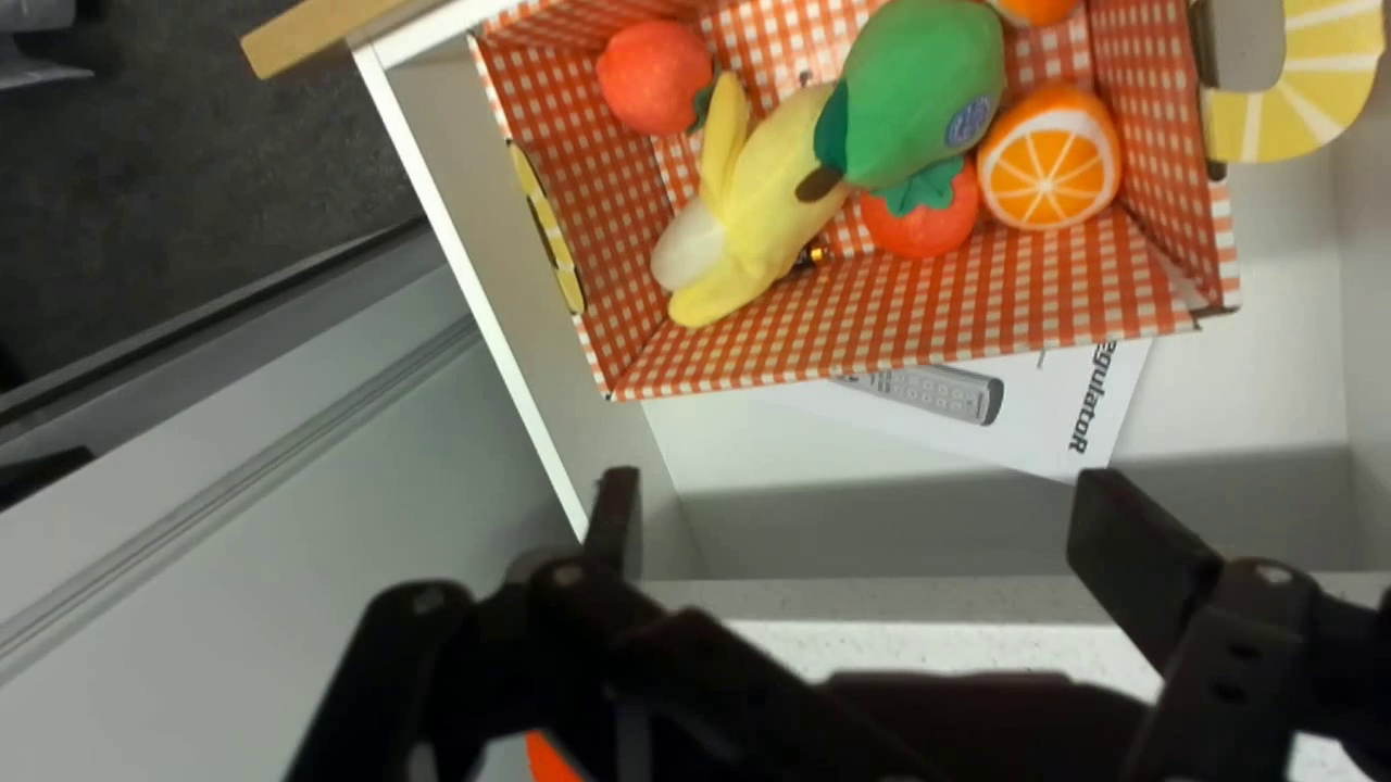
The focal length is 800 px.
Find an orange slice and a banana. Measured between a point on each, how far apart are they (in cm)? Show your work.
Orange slice: pixel (1047, 168), depth ≈ 31.9 cm
Banana: pixel (750, 206), depth ≈ 35.3 cm
Offset across the image ≈ 11.6 cm
Depth offset = 35.3 - 31.9 = 3.4 cm
Distance = sqrt(offset across the image^2 + depth offset^2) = sqrt(11.6^2 + 3.4^2) = 12.1 cm
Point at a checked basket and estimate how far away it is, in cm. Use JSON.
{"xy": [913, 316], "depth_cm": 33.6}
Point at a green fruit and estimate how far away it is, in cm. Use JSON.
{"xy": [925, 91], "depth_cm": 29.5}
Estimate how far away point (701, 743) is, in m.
0.083
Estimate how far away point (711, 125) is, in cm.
36.2
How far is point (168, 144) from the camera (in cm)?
164.9
